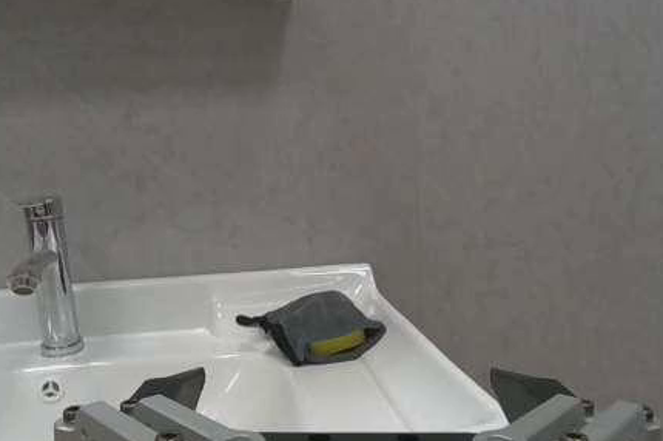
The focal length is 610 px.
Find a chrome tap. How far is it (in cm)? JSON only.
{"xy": [40, 275], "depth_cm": 64.0}
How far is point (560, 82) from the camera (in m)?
0.864
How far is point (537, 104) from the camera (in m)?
0.863
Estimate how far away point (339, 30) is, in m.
0.806
